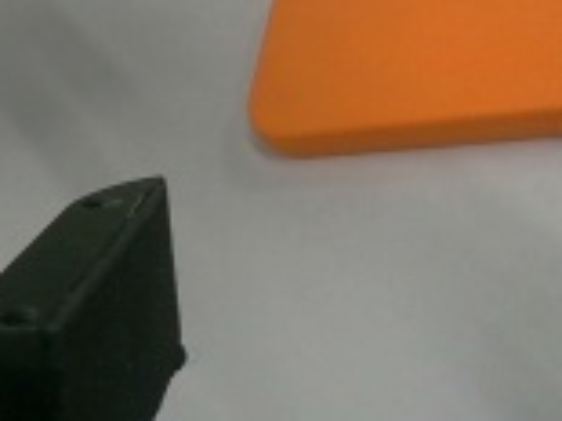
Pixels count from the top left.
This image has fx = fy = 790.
Find the depth of the surface at (313, 139). (Unit: mm) Digits only.
208
I wonder if the case at (549, 5) is further away from the camera than the surface at (16, 38).
No
How far off is the surface at (313, 139) from the case at (549, 5)? (Unit: mm) Digits only.
69
